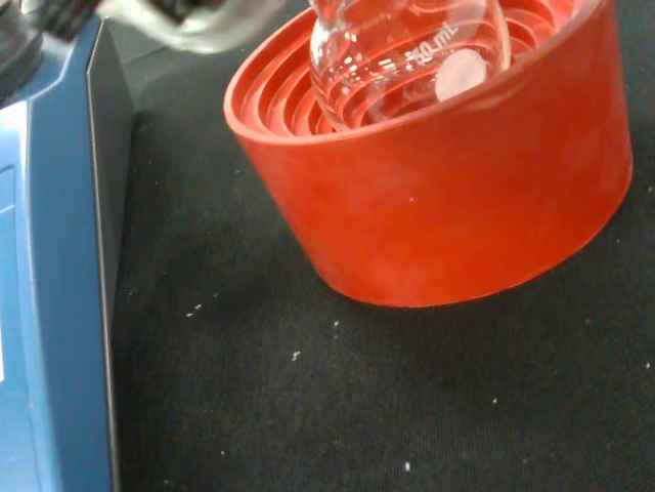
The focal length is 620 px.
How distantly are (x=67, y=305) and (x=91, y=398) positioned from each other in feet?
0.07

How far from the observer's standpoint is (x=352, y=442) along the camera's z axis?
0.422 ft

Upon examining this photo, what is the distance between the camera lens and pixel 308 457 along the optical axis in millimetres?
130

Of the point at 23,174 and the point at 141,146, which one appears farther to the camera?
the point at 141,146

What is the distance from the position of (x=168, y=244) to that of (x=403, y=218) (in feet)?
0.36

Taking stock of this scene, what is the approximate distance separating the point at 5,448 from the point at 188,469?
1.55 inches

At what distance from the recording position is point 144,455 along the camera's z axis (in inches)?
5.80

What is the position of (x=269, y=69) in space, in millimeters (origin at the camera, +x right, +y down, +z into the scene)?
(-17, -50, 177)

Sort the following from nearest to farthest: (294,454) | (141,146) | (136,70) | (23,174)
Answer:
1. (294,454)
2. (23,174)
3. (141,146)
4. (136,70)

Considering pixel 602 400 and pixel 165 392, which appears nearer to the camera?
pixel 602 400

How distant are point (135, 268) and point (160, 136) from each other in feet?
0.33

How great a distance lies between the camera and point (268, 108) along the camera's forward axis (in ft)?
0.55

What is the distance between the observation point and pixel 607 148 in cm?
13.9

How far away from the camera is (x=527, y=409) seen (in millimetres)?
119

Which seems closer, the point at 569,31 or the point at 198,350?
the point at 569,31

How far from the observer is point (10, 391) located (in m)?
0.12

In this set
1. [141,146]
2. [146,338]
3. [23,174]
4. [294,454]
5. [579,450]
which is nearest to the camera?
[579,450]

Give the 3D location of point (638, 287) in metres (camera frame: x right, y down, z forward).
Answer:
(0.064, 0.008, 0.130)

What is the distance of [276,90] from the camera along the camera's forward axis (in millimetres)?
173

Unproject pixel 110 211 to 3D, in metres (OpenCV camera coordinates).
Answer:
(-0.077, -0.012, 0.219)

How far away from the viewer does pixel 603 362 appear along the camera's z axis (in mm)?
121

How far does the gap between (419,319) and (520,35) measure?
7.5cm

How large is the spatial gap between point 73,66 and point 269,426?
6.04 inches
